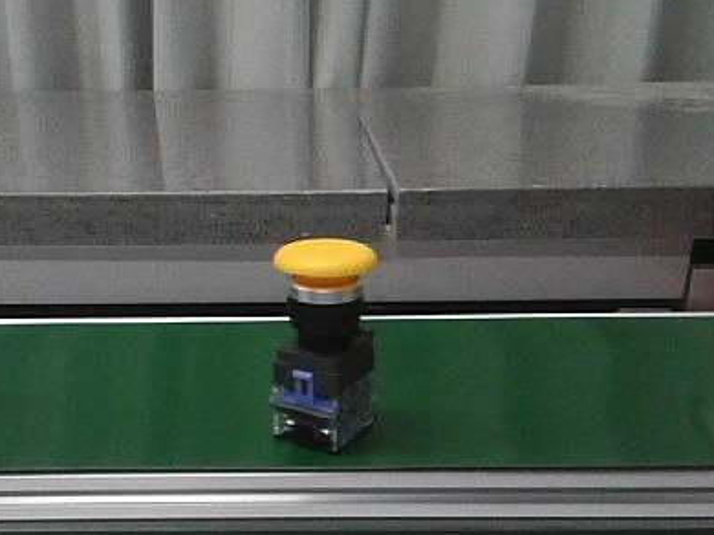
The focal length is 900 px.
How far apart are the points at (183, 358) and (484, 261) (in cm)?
32.5
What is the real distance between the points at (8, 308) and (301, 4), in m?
0.712
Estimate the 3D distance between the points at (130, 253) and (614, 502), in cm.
43.5
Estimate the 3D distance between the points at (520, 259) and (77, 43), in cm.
88.6
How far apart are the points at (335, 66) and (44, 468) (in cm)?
99.4
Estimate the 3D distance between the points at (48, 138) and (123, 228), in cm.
70.6
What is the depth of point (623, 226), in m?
0.642
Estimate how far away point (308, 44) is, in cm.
120.6
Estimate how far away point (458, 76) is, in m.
1.250
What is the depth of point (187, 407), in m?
0.385
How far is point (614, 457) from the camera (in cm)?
33.8
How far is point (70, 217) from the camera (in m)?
0.650
